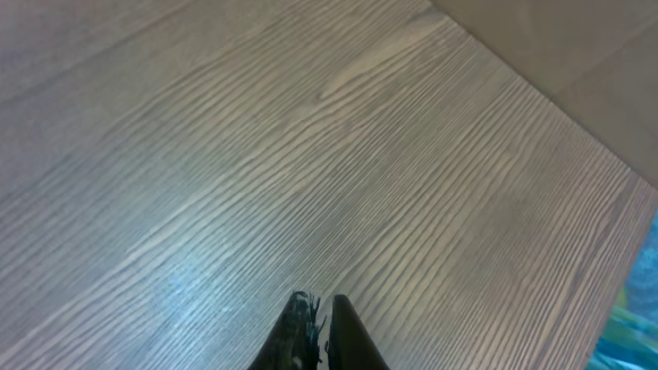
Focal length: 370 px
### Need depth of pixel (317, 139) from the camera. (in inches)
17 inches

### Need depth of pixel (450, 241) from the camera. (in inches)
17 inches

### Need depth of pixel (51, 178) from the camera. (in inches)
14 inches

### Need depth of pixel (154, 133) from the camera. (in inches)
16 inches

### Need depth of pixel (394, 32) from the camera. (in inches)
20 inches

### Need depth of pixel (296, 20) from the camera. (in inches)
19 inches

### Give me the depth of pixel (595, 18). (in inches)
17 inches

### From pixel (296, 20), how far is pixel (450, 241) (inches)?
14 inches

